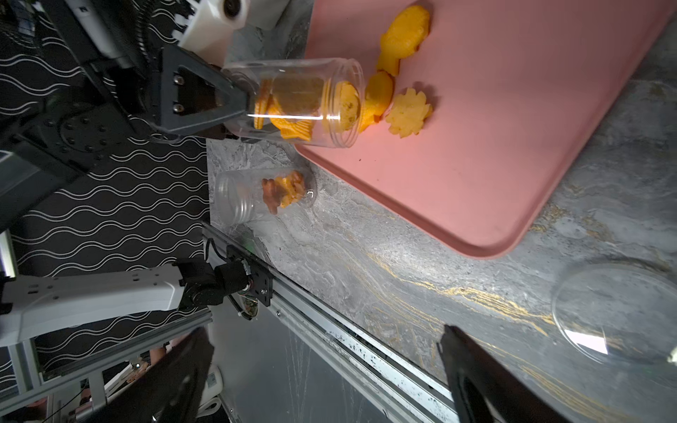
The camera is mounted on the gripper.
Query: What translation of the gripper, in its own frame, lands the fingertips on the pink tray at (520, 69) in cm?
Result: Right: 14.5 cm, up: 9.5 cm, forward: 14.3 cm.
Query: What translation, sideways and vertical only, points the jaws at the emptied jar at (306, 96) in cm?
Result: Left: 1.8 cm, up: 7.8 cm.
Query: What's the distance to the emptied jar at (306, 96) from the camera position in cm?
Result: 17.7 cm.
